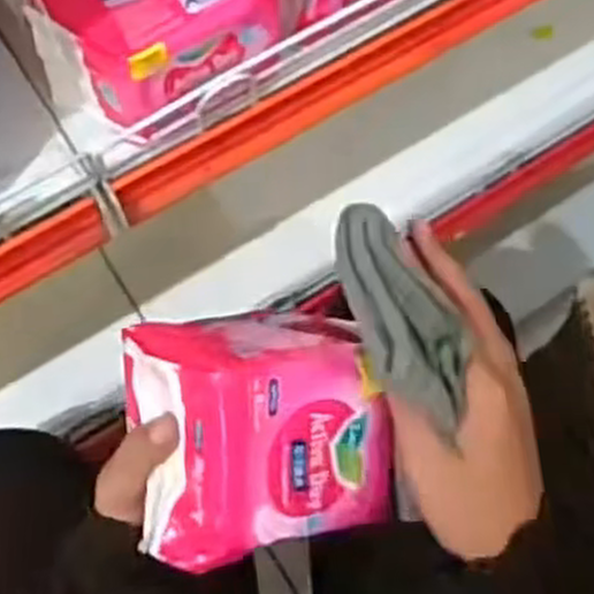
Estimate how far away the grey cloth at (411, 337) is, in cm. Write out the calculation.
Opposite edges: (365, 204), (453, 441)
Actual size ~ 11.5 cm
Size in the image = sqrt((453 - 365)**2 + (441 - 204)**2) = 253 px
Focal length ~ 920 px
Distance = focal length * actual size / size in the image = 920 * 11.5 / 253 = 41.8 cm
